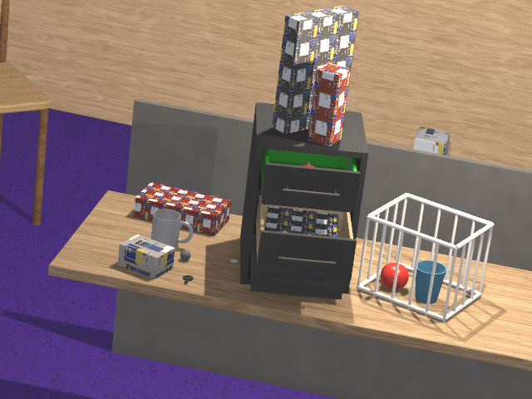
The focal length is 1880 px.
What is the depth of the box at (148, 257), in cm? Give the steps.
Actual span ≈ 14.7 cm
Endpoints: (119, 246), (173, 266)
Apparent span = √((173 - 119)² + (266 - 246)²) = 58 px
Depth = focal length · actual span / apparent span = 1880 · 14.7 / 58 = 476.5 cm
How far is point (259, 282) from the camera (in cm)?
472.0
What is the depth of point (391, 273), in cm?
483.0
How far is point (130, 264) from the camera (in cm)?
479.8
